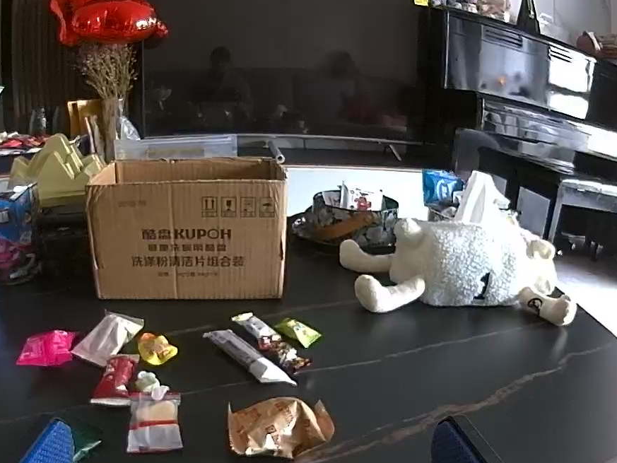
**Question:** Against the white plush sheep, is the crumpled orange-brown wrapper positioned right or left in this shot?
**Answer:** left

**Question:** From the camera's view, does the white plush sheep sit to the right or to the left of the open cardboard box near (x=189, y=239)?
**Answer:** right

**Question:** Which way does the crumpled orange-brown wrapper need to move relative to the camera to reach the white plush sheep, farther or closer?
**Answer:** farther

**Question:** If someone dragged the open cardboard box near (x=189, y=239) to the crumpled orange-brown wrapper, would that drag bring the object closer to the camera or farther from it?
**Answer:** closer

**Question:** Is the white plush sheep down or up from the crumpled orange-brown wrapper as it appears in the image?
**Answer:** up

